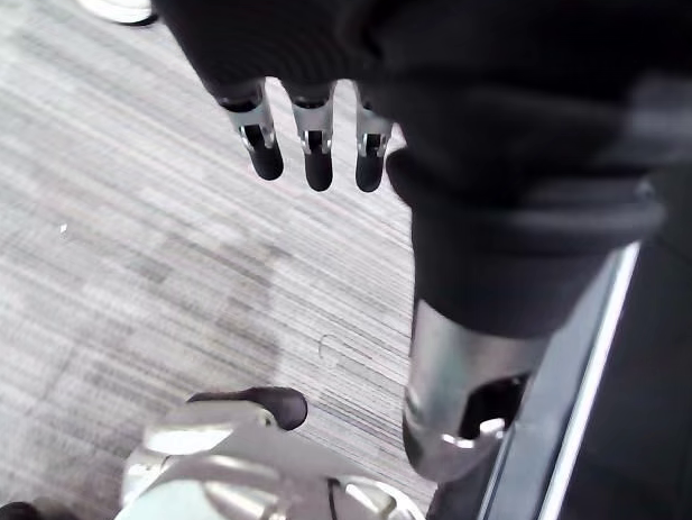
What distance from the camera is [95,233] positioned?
52.1 centimetres

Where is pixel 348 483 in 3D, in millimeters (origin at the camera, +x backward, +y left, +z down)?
(-226, -2, 150)

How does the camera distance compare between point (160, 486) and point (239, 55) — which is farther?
point (160, 486)

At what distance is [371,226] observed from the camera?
2.030 feet

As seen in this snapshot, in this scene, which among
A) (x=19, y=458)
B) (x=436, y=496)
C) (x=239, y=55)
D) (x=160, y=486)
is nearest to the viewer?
(x=239, y=55)

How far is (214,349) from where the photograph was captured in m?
0.53

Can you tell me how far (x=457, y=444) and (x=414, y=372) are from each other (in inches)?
1.03

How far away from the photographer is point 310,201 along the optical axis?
1.978 feet

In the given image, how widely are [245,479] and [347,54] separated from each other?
0.772 feet

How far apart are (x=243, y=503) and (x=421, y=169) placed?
21.5 centimetres

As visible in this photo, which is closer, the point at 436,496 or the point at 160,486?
the point at 160,486

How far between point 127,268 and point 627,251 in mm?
796

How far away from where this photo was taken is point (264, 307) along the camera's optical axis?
0.56m

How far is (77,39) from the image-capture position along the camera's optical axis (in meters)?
0.56

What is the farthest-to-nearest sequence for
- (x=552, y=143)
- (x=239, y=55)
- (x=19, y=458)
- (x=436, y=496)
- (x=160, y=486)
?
(x=436, y=496), (x=19, y=458), (x=160, y=486), (x=239, y=55), (x=552, y=143)

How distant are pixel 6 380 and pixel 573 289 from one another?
66.6cm

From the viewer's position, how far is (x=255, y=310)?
0.55 m

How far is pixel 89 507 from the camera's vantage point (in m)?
0.46

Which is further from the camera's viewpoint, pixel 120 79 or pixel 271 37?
pixel 120 79

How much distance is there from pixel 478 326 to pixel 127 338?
1.856 feet

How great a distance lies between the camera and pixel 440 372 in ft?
0.28

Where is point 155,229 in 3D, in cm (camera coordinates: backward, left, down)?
(-54.0, 29.6, -4.7)

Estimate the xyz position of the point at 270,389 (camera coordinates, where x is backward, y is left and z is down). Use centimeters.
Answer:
(-51.4, 11.3, 19.5)
